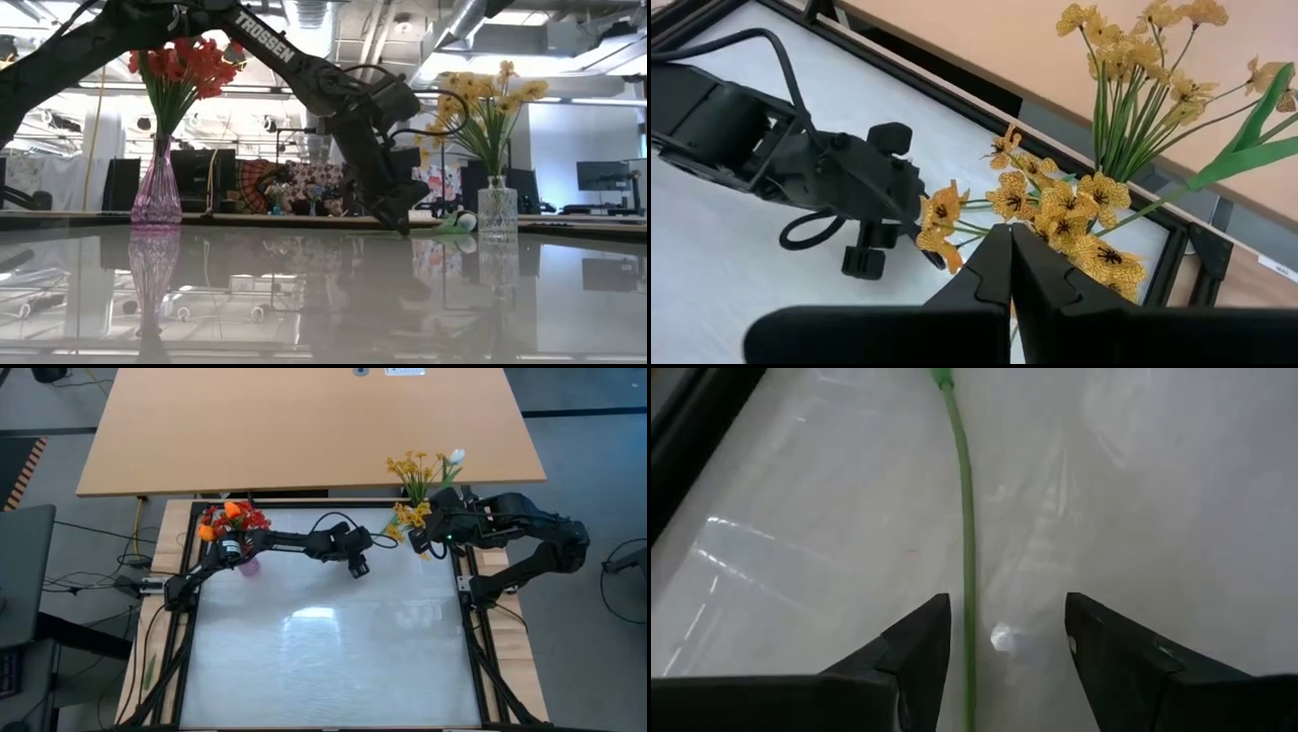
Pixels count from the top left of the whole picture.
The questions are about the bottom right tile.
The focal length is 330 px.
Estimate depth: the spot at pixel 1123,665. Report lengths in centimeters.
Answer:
about 7.0 cm
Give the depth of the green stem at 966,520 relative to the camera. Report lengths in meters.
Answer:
about 0.132 m
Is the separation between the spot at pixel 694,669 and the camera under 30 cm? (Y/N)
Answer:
Y
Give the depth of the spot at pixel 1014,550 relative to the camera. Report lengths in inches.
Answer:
about 4.9 in
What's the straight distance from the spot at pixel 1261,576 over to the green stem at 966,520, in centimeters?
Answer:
about 10.2 cm
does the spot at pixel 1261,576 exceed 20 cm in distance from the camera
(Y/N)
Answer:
N
